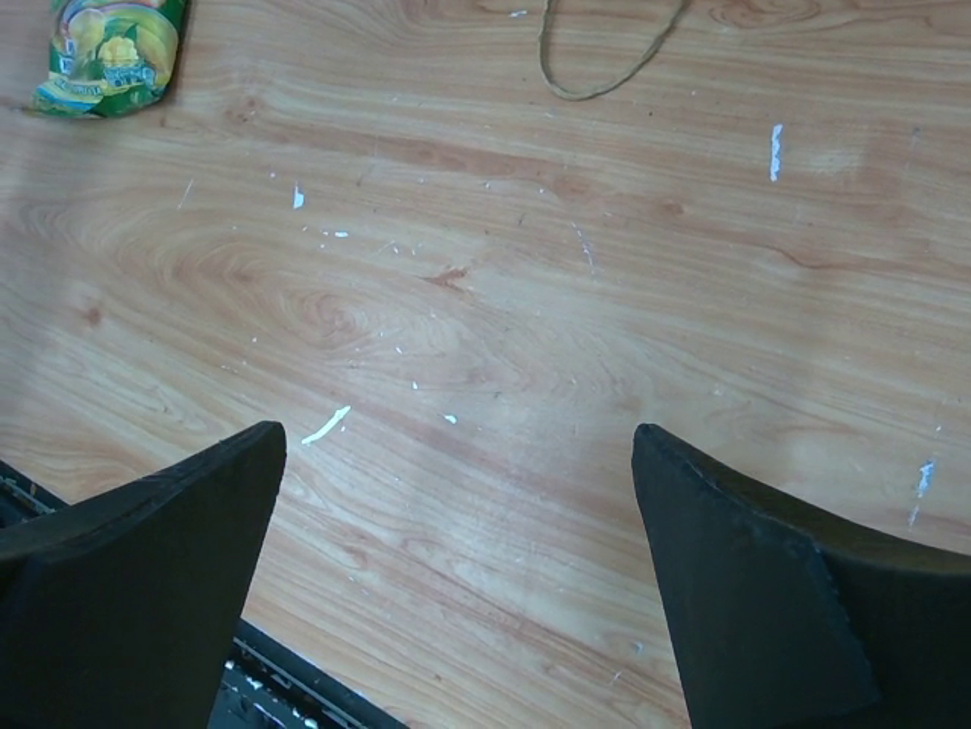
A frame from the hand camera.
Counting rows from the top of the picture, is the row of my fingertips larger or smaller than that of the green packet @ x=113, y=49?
Larger.
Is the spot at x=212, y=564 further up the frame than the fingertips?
No.
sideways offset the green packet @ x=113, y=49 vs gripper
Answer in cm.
Left 24.2 cm.
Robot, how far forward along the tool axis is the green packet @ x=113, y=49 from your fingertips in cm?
33.3 cm.
